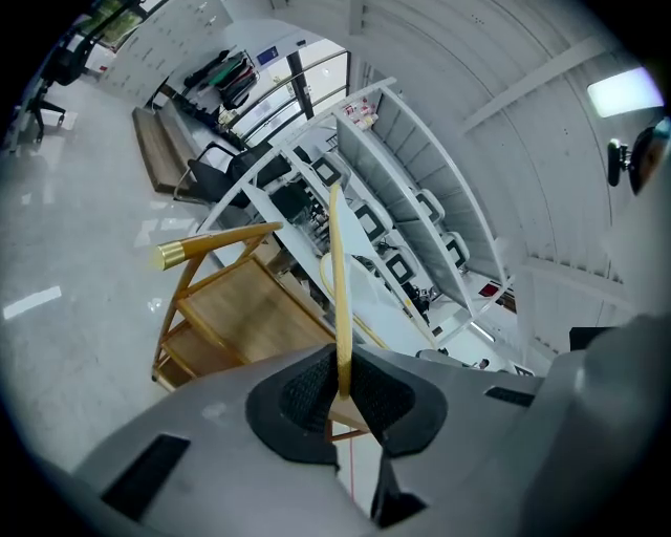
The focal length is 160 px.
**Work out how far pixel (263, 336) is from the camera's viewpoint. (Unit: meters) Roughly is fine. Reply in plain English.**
It's 0.32 metres away.

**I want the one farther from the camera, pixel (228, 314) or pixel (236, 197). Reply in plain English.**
Pixel (236, 197) is further.

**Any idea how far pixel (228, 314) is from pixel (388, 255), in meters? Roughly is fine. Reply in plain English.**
Roughly 1.09 metres in a straight line.

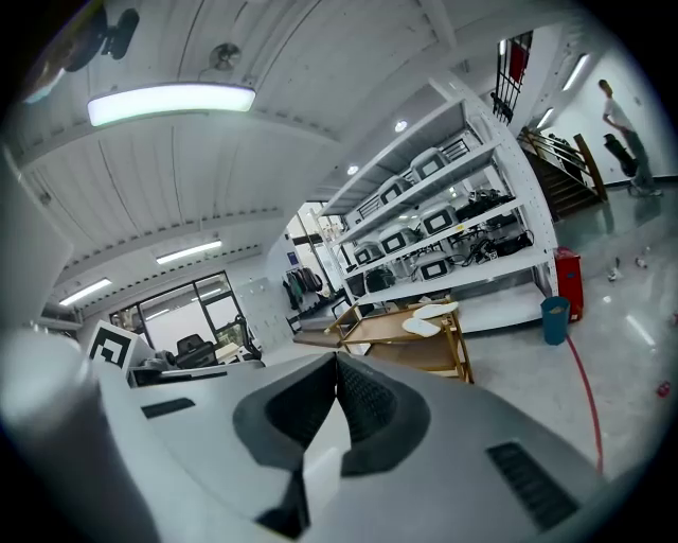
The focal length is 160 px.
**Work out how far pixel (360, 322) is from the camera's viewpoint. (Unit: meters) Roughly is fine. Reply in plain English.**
It's 1.17 metres away.

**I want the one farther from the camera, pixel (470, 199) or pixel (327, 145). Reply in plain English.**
Pixel (327, 145) is further.

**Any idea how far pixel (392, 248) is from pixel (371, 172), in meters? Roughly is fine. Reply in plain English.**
Roughly 0.80 metres in a straight line.

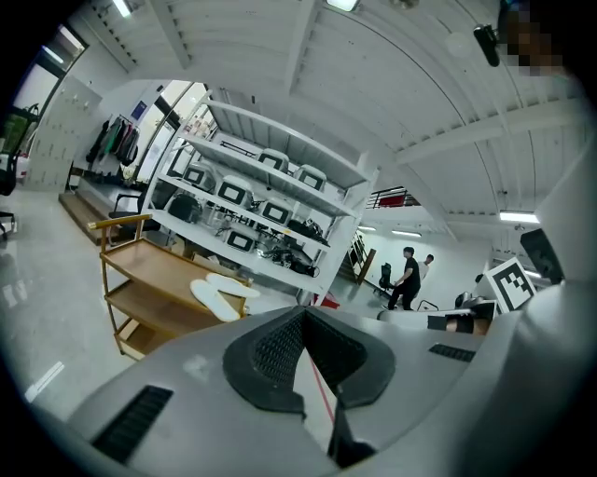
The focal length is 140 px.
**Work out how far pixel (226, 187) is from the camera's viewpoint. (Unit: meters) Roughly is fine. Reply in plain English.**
It's 1.13 metres away.

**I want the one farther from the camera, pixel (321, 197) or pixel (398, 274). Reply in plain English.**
Pixel (398, 274) is further.

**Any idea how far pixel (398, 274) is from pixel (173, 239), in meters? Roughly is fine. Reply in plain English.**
Roughly 5.62 metres in a straight line.

